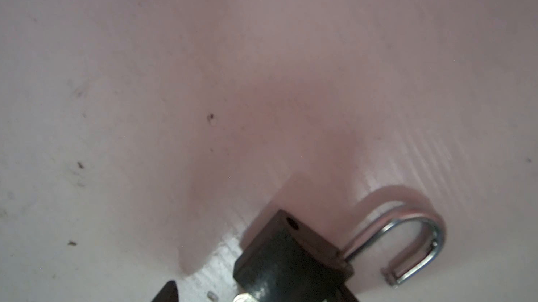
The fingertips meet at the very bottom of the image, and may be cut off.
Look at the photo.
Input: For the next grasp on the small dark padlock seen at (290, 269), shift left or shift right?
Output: Right
